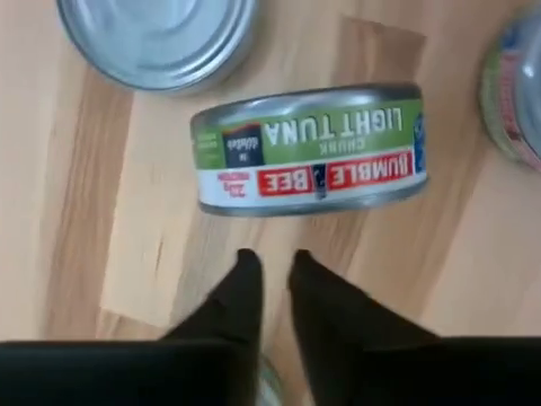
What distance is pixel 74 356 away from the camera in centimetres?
3.3

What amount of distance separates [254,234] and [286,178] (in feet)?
0.323

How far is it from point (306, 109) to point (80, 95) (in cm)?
14.6

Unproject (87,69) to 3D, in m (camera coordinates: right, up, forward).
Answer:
(-0.096, 0.070, 0.184)

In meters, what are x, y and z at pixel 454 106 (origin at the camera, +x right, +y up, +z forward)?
(0.086, 0.045, 0.177)

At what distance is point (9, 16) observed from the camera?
0.593ft

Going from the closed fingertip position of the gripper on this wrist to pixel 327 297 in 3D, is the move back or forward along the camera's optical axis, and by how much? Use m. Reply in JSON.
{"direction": "back", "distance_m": 0.035}

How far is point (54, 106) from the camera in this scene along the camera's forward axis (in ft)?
0.620

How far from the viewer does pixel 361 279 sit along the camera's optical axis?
19.7 cm

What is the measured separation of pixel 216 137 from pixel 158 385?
3.14 inches

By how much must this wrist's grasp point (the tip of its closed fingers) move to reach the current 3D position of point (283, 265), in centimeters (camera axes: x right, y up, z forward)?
(0.6, -1.4, 8.9)

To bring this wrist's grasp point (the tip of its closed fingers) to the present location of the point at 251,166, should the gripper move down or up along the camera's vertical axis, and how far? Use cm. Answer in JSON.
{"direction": "up", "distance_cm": 3.0}

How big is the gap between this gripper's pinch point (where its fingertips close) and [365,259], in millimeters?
98

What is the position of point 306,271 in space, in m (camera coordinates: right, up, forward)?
(0.008, -0.017, 0.089)

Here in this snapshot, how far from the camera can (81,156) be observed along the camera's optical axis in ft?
0.635

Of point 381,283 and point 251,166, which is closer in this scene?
point 251,166

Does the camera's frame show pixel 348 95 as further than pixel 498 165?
No

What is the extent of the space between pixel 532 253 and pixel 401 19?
129mm

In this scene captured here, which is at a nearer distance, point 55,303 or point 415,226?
point 415,226

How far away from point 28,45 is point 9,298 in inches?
5.96

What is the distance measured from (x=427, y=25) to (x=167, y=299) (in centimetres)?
19.2

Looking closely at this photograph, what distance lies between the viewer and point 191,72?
150mm

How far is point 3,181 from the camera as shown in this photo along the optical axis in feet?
0.654

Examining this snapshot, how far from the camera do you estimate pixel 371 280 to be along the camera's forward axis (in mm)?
197

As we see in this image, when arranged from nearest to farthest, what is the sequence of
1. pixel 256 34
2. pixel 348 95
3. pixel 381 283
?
1. pixel 348 95
2. pixel 256 34
3. pixel 381 283

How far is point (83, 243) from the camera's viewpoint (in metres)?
0.204

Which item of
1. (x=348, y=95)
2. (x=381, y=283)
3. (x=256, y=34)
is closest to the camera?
(x=348, y=95)
